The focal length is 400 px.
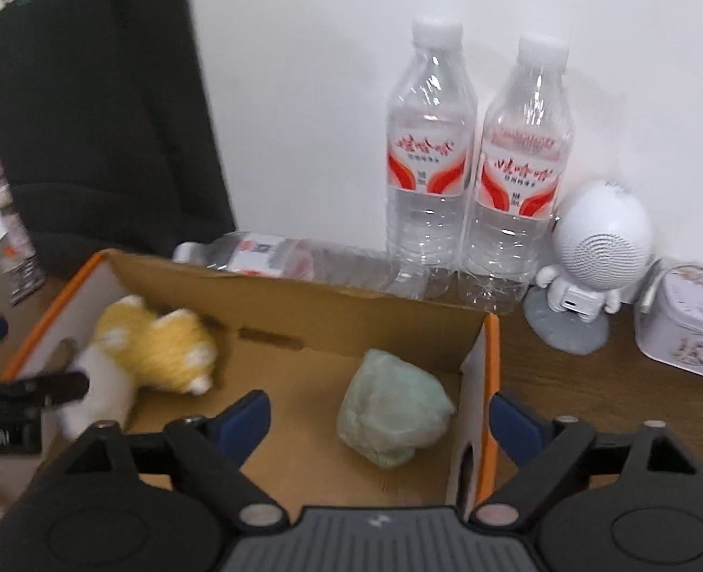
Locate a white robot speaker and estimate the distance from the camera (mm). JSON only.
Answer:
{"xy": [597, 258], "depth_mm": 241}

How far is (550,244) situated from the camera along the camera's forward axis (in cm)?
28.0

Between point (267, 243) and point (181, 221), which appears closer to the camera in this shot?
point (267, 243)

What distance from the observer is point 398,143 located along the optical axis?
0.836 feet

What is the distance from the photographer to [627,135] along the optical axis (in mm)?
238

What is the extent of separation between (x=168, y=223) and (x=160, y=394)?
0.142 metres

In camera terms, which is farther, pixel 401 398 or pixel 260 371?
pixel 260 371

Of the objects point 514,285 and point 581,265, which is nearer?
point 581,265

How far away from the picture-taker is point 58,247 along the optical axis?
0.354 metres

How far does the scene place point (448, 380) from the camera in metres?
0.278

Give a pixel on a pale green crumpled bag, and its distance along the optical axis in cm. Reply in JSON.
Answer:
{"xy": [392, 415], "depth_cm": 21.7}

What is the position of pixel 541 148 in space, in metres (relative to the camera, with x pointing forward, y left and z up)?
(0.223, -0.118, 0.088)

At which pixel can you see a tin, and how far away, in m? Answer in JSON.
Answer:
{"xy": [695, 329], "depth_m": 0.242}

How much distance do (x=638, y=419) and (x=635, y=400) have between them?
0.018 m

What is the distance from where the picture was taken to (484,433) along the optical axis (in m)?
0.187

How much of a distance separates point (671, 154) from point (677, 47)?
0.292 feet

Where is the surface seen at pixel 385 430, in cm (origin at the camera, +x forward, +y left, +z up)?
(21.8, -1.8, -8.2)

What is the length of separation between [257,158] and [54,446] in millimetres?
304

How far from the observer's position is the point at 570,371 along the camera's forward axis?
283mm

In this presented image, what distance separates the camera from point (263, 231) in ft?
1.388
